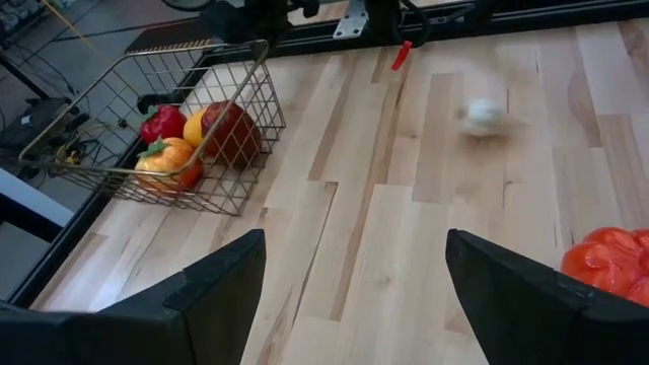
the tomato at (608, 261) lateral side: right
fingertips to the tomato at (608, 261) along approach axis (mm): 90
